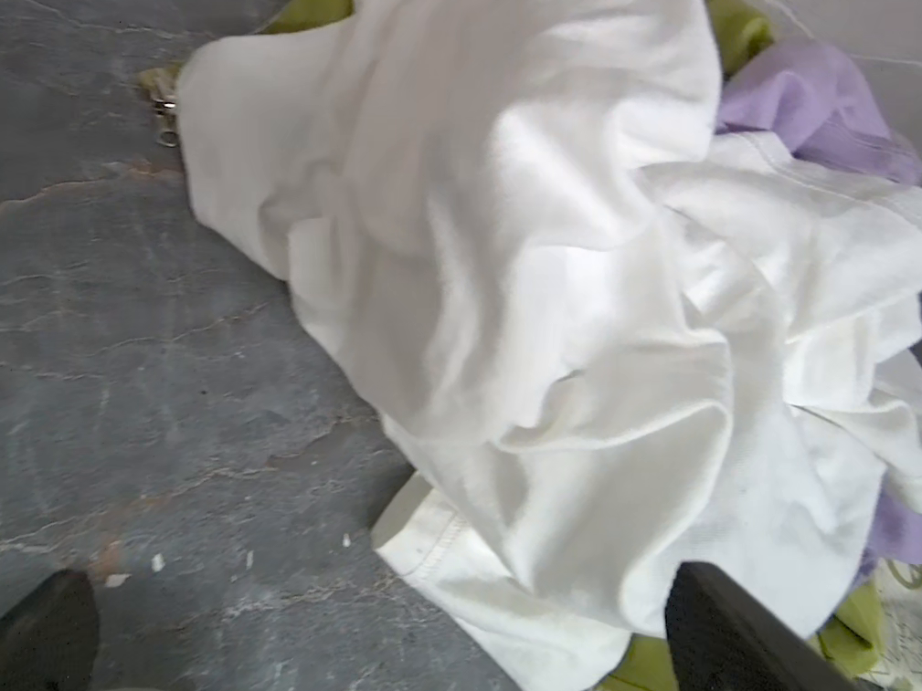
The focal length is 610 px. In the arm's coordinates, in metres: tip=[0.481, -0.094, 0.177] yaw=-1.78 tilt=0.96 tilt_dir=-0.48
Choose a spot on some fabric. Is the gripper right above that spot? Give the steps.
Fabric: at (609, 303)
Spot straight below the gripper: (227, 600)
Gap right in the picture ≈ 0.102 m
Gap up in the picture ≈ 0.083 m
Picture right, in the arm's axes = (cos(yaw), sin(yaw)) = (cos(-1.78), sin(-1.78)) = (-0.208, -0.978)
Picture up, in the arm's axes = (-sin(yaw), cos(yaw)) = (0.978, -0.208)
Move = gap right · picture right + gap up · picture up = 0.102 · (-0.208, -0.978) + 0.083 · (0.978, -0.208) = (0.060, -0.117) m
Target = tip + move = (0.481, -0.094) + (0.060, -0.117) = (0.541, -0.211) m
Length of the move = √(0.060² + (-0.117)²) = 0.131 m
Lined up (within 0.02 m)? 0.131 ≥ 0.02, so no
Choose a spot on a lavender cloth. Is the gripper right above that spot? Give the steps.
Lavender cloth: at (799, 94)
Spot straight below the gripper: (227, 600)
Gap right in the picture ≈ 0.209 m
Gap up in the picture ≈ 0.184 m
Picture right, in the arm's axes = (cos(yaw), sin(yaw)) = (cos(-1.78), sin(-1.78)) = (-0.208, -0.978)
Picture up, in the arm's axes = (-sin(yaw), cos(yaw)) = (0.978, -0.208)
Move = gap right · picture right + gap up · picture up = 0.209 · (-0.208, -0.978) + 0.184 · (0.978, -0.208) = (0.136, -0.243) m
Target = tip + move = (0.481, -0.094) + (0.136, -0.243) = (0.617, -0.337) m
Length of the move = √(0.136² + (-0.243)²) = 0.278 m
Lined up (within 0.02 m)? 0.278 ≥ 0.02, so no
